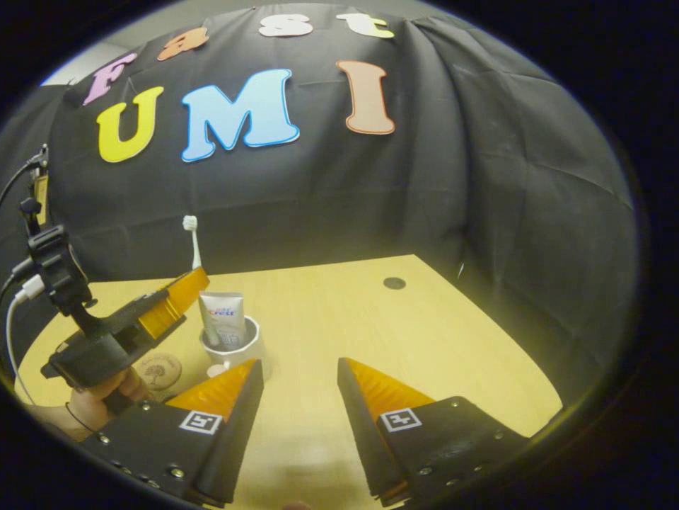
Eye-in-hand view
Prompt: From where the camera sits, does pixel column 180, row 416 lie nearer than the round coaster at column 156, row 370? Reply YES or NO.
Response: YES

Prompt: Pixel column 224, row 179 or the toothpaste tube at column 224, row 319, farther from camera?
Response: Pixel column 224, row 179

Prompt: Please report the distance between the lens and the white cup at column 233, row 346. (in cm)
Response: 21.9 centimeters

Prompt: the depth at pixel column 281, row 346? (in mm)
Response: 327 millimeters

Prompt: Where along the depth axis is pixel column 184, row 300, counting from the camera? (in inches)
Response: 7.3 inches

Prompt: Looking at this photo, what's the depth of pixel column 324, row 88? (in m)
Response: 0.503 meters

